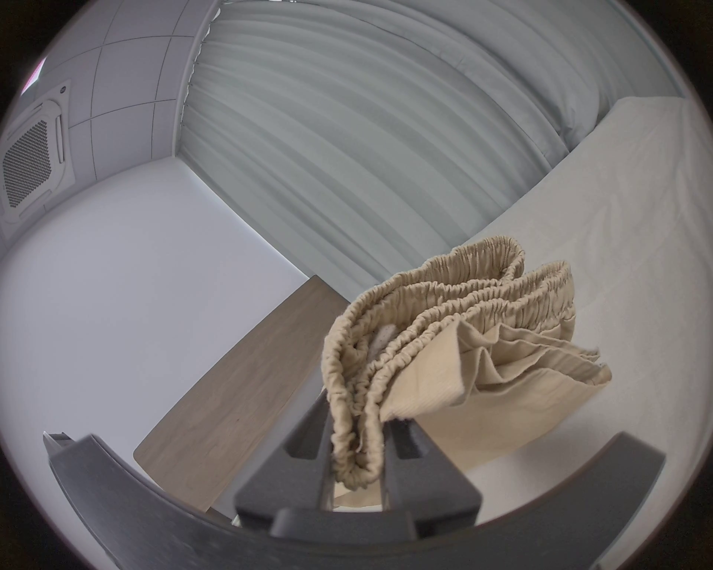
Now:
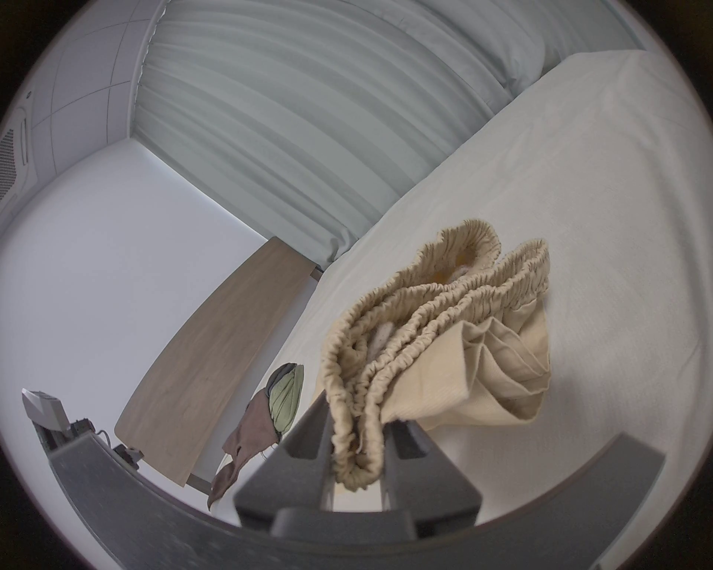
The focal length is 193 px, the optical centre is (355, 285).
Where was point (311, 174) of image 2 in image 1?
[360, 219]
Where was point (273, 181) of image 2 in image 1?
[320, 222]
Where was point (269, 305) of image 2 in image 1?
[307, 348]
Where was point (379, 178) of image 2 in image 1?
[430, 228]
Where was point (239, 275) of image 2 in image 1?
[279, 314]
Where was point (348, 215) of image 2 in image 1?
[395, 262]
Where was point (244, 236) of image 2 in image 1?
[286, 274]
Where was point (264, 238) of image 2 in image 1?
[306, 276]
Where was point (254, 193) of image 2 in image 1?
[299, 231]
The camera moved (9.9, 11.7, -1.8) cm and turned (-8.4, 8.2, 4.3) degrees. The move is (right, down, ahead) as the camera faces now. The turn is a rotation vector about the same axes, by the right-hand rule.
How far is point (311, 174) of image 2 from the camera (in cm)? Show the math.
In image 1: (360, 219)
Lens distortion: too large to triangulate
Depth: about 100.3 cm
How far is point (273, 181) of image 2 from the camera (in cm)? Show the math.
In image 1: (320, 222)
Lens distortion: too large to triangulate
Depth: about 105.2 cm
